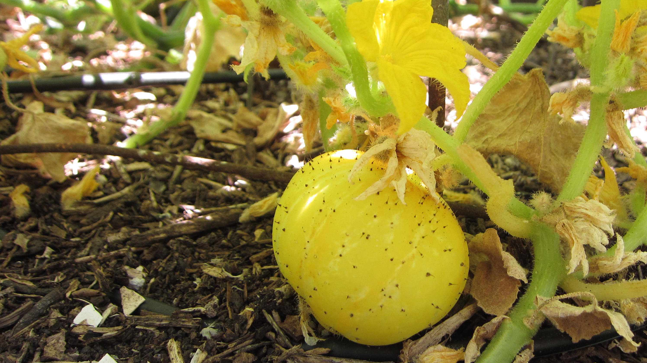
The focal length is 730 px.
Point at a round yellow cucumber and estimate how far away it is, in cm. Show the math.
Pixel: (367, 250)
Opposite edges: (285, 189), (448, 310)
Size in pixels = √((448 - 285)² + (310 - 189)²) = 203 px
Real size ≈ 7.7 cm
Depth = focal length · real size / size in pixels = 730 · 7.7 / 203 = 27.7 cm
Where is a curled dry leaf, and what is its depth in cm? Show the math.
Pixel: (527, 129)
Opposite edges: (494, 96), (568, 168)
Size in pixels = √((568 - 494)² + (168 - 96)²) = 103 px
Real size ≈ 4.7 cm
Depth = focal length · real size / size in pixels = 730 · 4.7 / 103 = 33.3 cm
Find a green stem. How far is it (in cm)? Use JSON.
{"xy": [504, 335], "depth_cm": 27.1}
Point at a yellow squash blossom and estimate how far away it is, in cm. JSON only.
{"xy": [407, 48], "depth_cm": 23.7}
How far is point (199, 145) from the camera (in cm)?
44.6
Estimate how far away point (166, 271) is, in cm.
33.1
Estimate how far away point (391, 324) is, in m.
0.273
